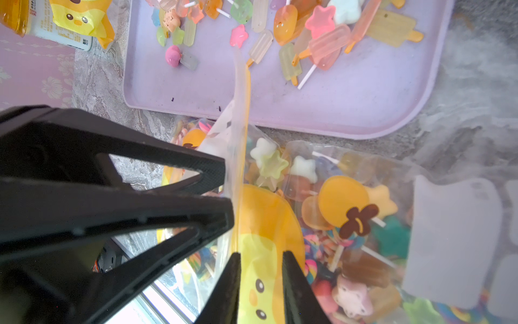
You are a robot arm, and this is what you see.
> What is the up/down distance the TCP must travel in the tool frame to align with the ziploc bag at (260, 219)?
up by 1 mm
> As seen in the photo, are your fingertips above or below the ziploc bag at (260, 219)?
below
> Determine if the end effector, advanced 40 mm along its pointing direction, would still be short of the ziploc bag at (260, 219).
no
